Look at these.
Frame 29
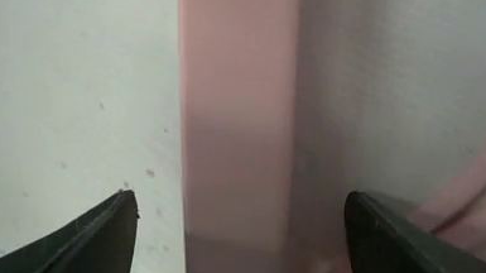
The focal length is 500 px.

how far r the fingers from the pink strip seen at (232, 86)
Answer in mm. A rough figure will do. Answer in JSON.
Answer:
{"estimate_mm": 48}
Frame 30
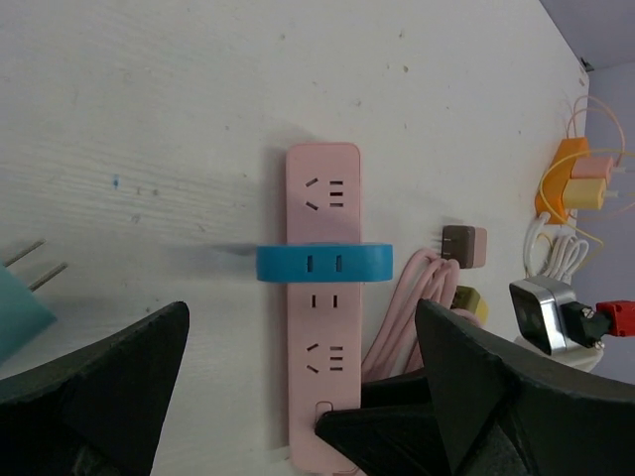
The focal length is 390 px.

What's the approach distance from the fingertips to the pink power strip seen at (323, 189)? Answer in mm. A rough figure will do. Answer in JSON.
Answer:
{"estimate_mm": 89}
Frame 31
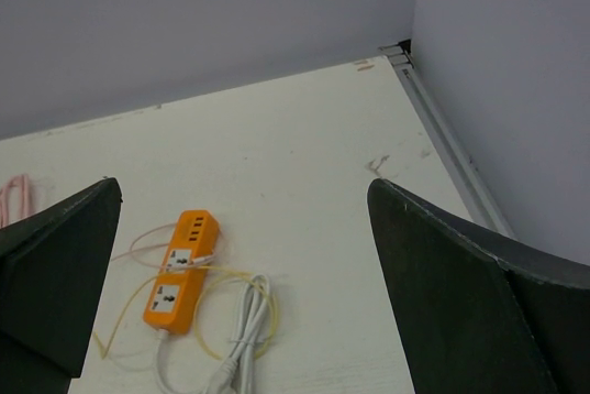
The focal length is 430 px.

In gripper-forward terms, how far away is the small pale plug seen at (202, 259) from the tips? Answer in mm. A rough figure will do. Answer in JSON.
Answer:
{"estimate_mm": 155}
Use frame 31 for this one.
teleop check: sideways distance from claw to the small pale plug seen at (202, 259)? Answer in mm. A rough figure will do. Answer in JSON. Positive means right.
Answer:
{"right_mm": -56}
